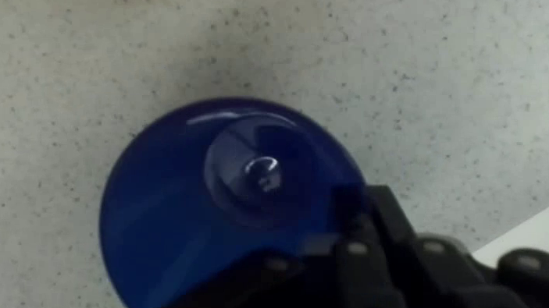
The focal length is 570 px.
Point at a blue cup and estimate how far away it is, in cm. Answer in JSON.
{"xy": [186, 207], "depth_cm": 17.3}
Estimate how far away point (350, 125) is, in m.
0.23
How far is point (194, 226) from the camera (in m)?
0.17
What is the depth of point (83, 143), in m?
0.25
